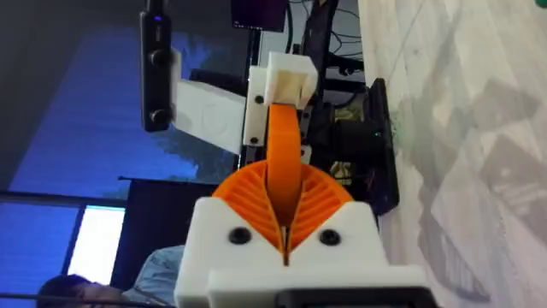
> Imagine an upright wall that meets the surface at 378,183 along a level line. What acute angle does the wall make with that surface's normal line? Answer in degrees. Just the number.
4
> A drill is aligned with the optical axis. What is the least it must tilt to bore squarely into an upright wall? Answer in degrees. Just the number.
2
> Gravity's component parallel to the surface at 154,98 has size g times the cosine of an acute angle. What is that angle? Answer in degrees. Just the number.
22
